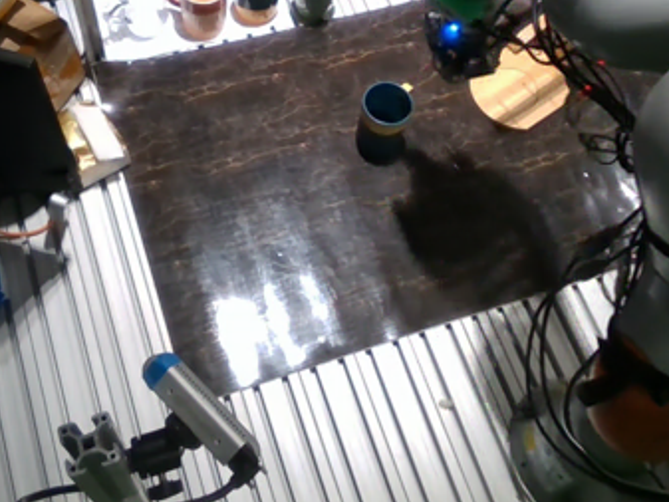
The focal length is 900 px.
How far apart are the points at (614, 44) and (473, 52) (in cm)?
40.8
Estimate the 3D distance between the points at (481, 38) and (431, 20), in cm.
10.3
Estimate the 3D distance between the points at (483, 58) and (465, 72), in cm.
4.6
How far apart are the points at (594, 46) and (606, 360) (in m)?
0.333
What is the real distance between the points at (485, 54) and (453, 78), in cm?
9.2
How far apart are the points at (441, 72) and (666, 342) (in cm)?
57.7
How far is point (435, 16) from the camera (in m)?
1.275
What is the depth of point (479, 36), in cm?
120.0
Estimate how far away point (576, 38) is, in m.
0.880
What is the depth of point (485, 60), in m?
1.250
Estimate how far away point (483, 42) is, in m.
1.221
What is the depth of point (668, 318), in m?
0.882
